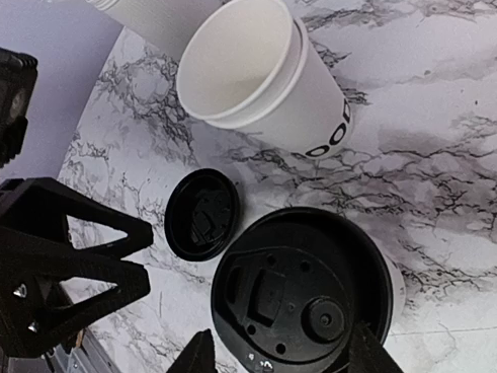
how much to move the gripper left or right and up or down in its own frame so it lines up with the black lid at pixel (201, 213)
75 millimeters to the left; 99 millimeters down
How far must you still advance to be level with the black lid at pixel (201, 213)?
approx. 224 millimeters
